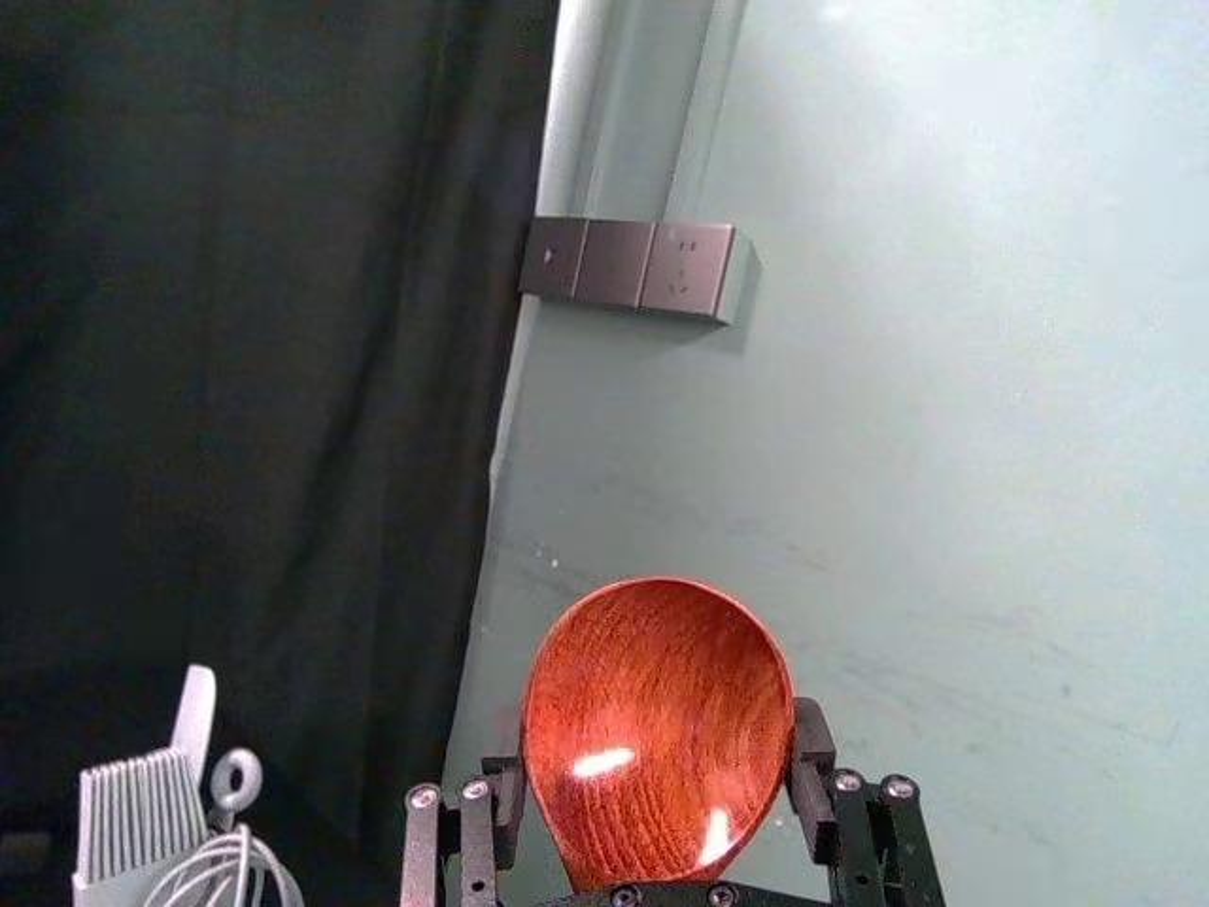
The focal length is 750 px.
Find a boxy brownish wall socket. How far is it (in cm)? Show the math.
Position in the image: (614, 263)
Edges: (634, 309), (647, 221)
Span in pixels = √((647 - 634)² + (309 - 221)²) = 89 px
Physical span ≈ 8.6 cm
Distance = focal length × physical span / span in pixels = 750 × 8.6 / 89 = 72.5 cm
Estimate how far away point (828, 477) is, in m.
0.660
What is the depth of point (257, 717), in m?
0.839
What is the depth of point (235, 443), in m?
0.750
